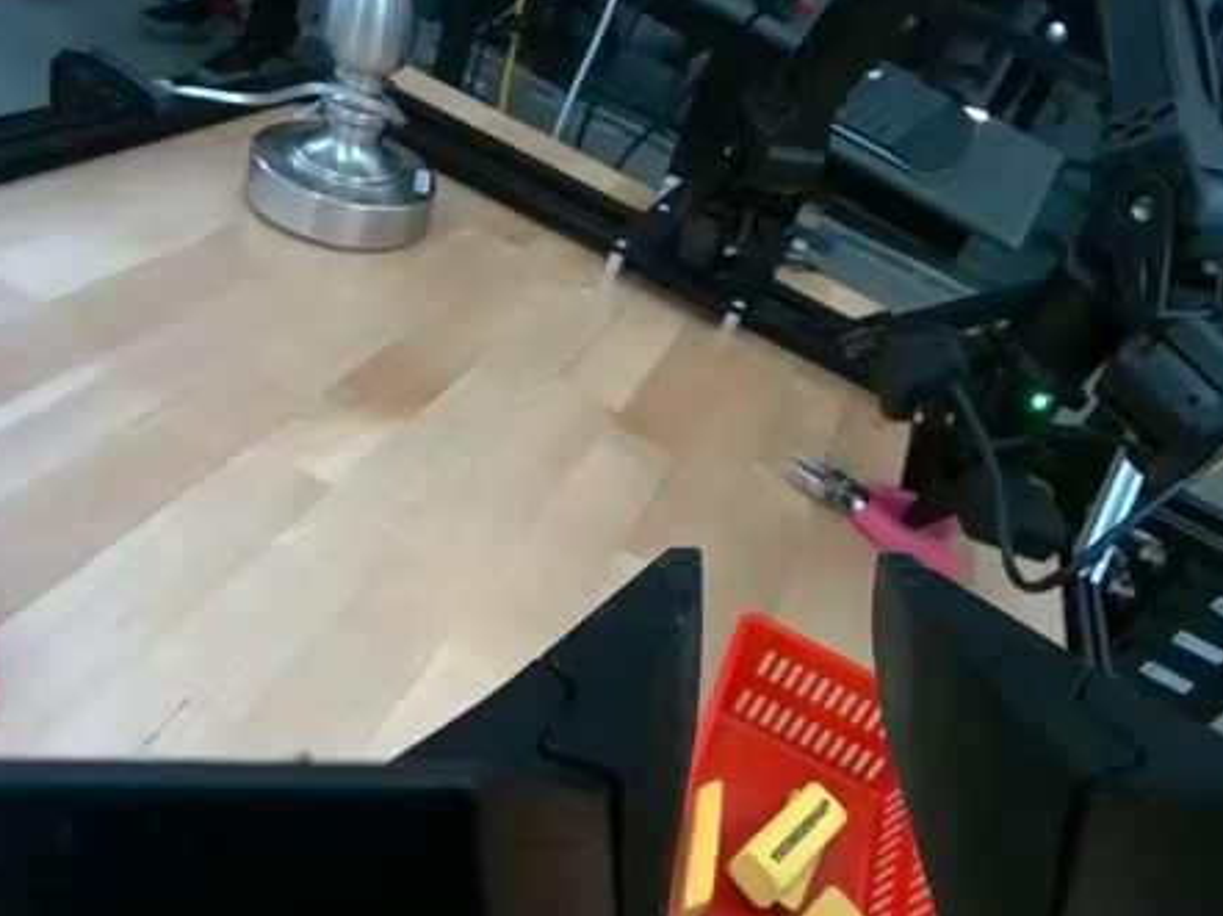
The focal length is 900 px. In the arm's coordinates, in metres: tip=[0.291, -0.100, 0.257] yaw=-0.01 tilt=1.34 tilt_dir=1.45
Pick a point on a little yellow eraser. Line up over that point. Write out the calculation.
Little yellow eraser: at (781, 850)
Going straight down, the gripper lands: below the image
Gap right in the image ~ 0.133 m
Gap up in the image ~ 0.126 m
Image right, in the arm's axes = (cos(yaw), sin(yaw)) = (cos(-0.01), sin(-0.01)) = (1.000, -0.010)
Image up, in the arm's axes = (-sin(yaw), cos(yaw)) = (0.010, 1.000)
Move = gap right * image right + gap up * image up = 0.133 * (1.000, -0.010) + 0.126 * (0.010, 1.000) = (0.134, 0.125) m
New position = tip + move = (0.291, -0.100) + (0.134, 0.125) = (0.425, 0.025) m
Distance to move = sqrt(0.134**2 + 0.125**2) = 0.183 m
Lined up before the move (within 0.02 m)? 0.183 >= 0.02, so no
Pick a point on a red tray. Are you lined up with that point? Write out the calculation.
Red tray: at (792, 731)
Going straight down, the gripper lands: below the image
Gap right in the image ~ 0.149 m
Gap up in the image ~ 0.197 m
Image right, in the arm's axes = (cos(yaw), sin(yaw)) = (cos(-0.01), sin(-0.01)) = (1.000, -0.010)
Image up, in the arm's axes = (-sin(yaw), cos(yaw)) = (0.010, 1.000)
Move = gap right * image right + gap up * image up = 0.149 * (1.000, -0.010) + 0.197 * (0.010, 1.000) = (0.151, 0.196) m
New position = tip + move = (0.291, -0.100) + (0.151, 0.196) = (0.442, 0.096) m
Distance to move = sqrt(0.151**2 + 0.196**2) = 0.247 m
Lined up (within 0.02 m)? 0.247 >= 0.02, so no
